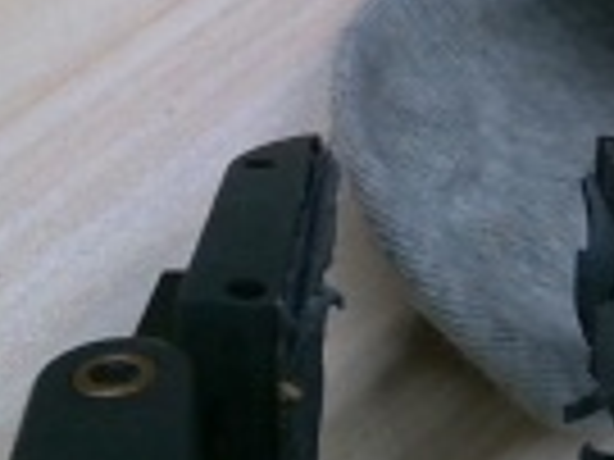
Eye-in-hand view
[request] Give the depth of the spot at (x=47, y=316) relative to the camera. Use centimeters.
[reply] 12.9 centimeters.
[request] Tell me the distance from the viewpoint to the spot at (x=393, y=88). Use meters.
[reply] 0.128 meters.
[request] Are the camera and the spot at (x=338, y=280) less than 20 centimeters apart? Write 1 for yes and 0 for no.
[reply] 1
